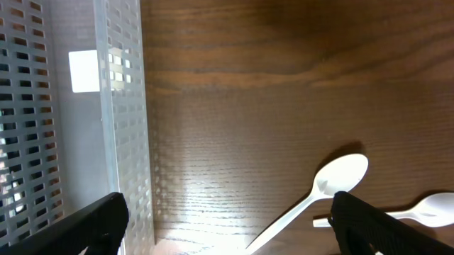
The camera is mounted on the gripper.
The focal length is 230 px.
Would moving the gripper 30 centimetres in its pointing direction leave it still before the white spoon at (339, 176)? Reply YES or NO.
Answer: NO
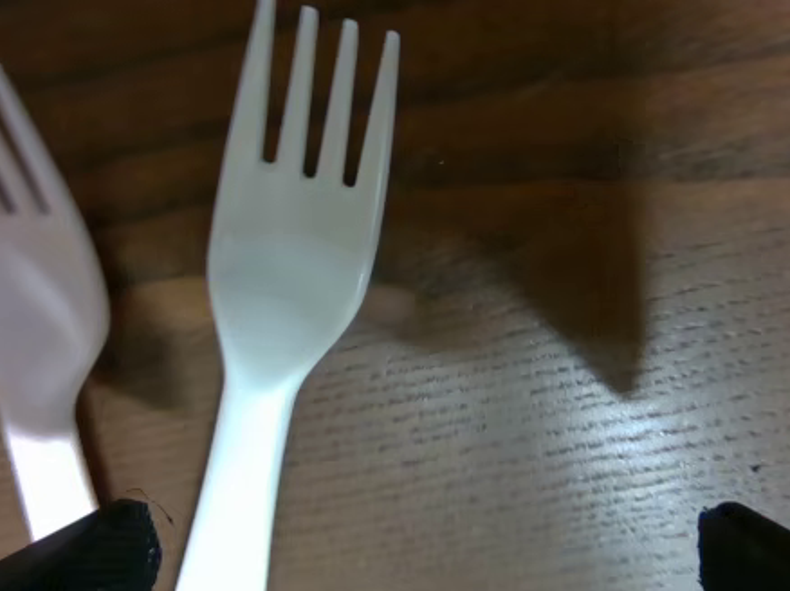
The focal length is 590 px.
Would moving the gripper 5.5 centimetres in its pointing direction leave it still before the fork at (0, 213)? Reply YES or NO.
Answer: NO
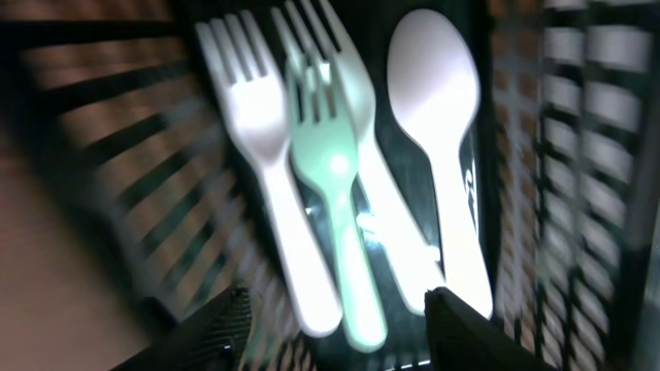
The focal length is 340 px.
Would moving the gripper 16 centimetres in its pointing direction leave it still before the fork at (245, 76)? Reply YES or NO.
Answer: NO
